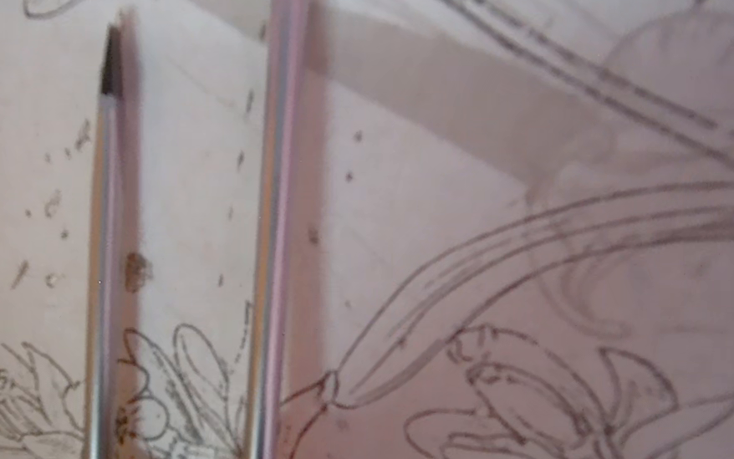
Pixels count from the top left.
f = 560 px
Estimate the camera's range to the surface at (x=141, y=431). [metres] Return JSON. -> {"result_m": 0.091}
At what distance from the camera does the surface at (x=330, y=309) appear? [metres] Return JSON. -> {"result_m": 0.085}
What's the distance from my viewpoint to the surface at (x=522, y=286)? [metres] Return JSON. -> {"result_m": 0.082}
From this vantage point, how far off is the surface at (x=249, y=193)? [metres] Return JSON. -> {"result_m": 0.085}
I'd like to know the distance between the surface at (x=522, y=286) and the surface at (x=330, y=309). [metres] Return JSON. -> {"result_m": 0.026}
I need to know if the surface at (x=478, y=299) is closer than 0.14 m to the camera. Return JSON. -> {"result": true}
